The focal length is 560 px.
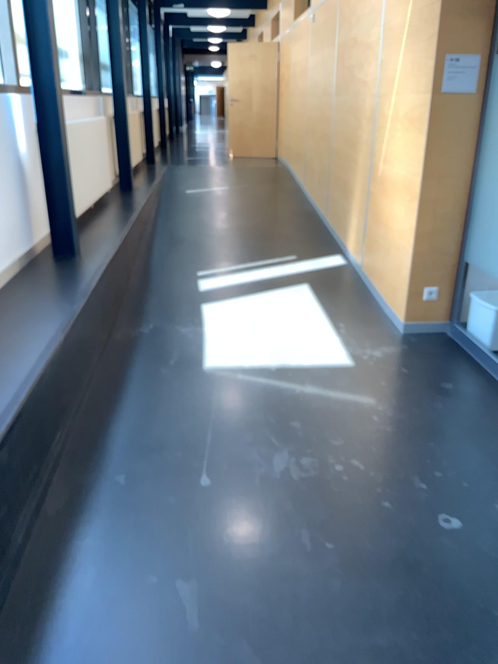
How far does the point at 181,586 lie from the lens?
1.87m

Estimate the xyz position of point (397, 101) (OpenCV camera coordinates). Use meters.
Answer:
(1.08, -1.62, 4.07)

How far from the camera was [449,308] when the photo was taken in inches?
154

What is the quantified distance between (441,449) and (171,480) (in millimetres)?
1258

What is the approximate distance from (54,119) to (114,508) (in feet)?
8.46

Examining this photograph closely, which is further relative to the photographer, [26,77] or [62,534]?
[26,77]

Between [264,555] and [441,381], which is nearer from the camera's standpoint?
[264,555]

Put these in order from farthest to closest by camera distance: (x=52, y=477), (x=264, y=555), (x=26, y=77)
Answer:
(x=26, y=77)
(x=52, y=477)
(x=264, y=555)

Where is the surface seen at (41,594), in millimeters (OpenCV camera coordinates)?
(-679, 885, 1841)

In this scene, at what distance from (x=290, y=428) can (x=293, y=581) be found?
0.96m

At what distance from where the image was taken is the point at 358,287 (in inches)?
187

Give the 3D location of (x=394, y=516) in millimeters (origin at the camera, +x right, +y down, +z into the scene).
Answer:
(574, 750, 2195)

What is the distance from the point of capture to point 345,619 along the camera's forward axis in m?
1.75

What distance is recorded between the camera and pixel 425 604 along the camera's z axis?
5.94 feet

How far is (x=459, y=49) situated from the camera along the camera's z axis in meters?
3.31

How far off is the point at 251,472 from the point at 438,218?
2.17 m

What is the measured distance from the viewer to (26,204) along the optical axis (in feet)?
12.0

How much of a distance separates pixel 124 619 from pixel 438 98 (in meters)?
3.20

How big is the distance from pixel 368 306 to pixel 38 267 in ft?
8.00

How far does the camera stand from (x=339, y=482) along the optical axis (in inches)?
94.1

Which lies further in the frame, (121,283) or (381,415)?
(121,283)

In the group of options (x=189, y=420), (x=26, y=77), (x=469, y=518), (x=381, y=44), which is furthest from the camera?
(x=381, y=44)

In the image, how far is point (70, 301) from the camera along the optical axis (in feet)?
10.2
